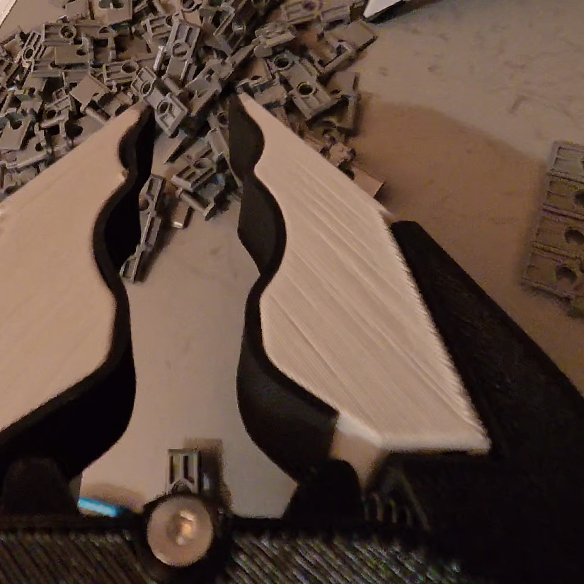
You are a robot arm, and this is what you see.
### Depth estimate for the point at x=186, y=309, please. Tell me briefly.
The depth is 19.1 cm.

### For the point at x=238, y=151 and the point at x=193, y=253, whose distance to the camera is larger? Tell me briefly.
It's the point at x=193, y=253.

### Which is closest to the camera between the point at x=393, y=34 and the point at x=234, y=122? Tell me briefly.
The nearer one is the point at x=234, y=122.

